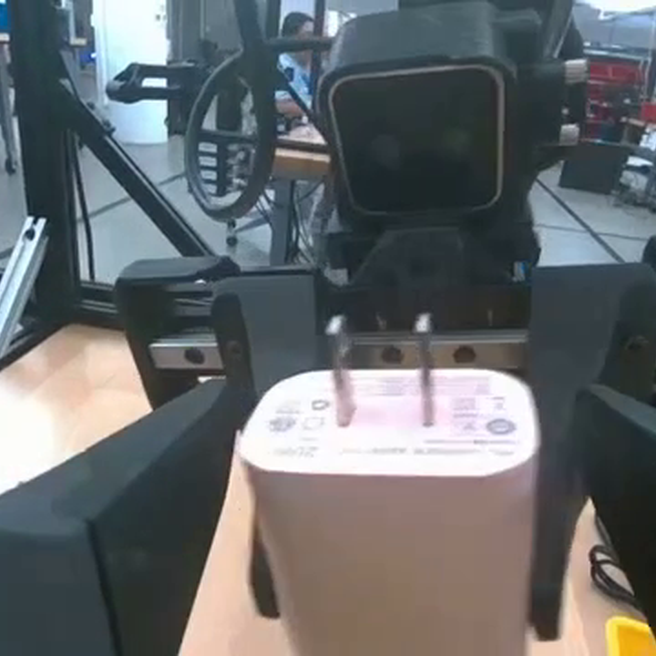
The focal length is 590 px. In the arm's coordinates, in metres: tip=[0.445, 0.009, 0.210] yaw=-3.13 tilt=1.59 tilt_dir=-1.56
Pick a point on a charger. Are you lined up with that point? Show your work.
Charger: pixel (390, 483)
Going straight down, the gripper lands at: (413, 428)
Offset right in the image ≈ -0.006 m
Offset up in the image ≈ -0.027 m
Image right, in the arm's axes = (cos(yaw), sin(yaw)) = (cos(-3.13), sin(-3.13)) = (-1.000, -0.012)
Image up, in the arm's axes = (-sin(yaw), cos(yaw)) = (0.012, -1.000)
Move = offset right × image right + offset up × image up = -0.006 × (-1.000, -0.012) + (-0.027) × (0.012, -1.000) = (0.006, 0.027) m
New position = tip + move = (0.445, 0.009) + (0.006, 0.027) = (0.451, 0.036) m
Length of the move = √(0.006² + 0.027²) = 0.028 m
Lined up (within 0.02 m)? 0.028 ≥ 0.02, so no
